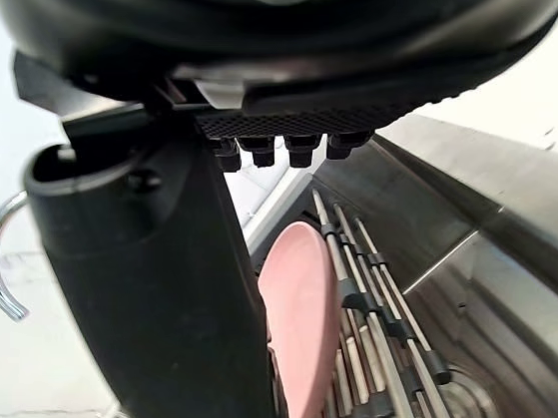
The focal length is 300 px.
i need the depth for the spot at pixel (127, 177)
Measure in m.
About 0.046 meters from the camera.
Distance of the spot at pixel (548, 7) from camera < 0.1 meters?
Yes.
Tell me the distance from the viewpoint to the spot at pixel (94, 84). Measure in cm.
Its depth is about 5.0 centimeters.
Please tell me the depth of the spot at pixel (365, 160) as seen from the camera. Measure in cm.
Estimated at 31.8 centimeters.
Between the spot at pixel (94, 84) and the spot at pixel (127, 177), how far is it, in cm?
About 1.8 centimeters apart.
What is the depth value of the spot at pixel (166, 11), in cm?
Somewhere near 4.0 centimeters.
